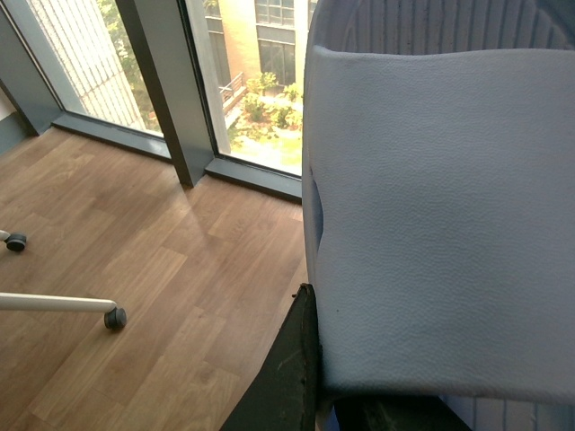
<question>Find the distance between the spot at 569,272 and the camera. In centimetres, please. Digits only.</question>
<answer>6.2</answer>
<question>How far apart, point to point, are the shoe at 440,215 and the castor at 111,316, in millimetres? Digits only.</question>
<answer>947</answer>
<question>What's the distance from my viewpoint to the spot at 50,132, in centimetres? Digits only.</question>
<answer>148.6</answer>
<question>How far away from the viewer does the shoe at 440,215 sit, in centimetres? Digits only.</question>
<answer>6.6</answer>
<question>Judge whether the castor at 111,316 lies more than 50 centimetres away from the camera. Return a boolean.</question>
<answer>True</answer>
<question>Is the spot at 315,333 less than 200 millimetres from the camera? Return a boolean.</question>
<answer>True</answer>
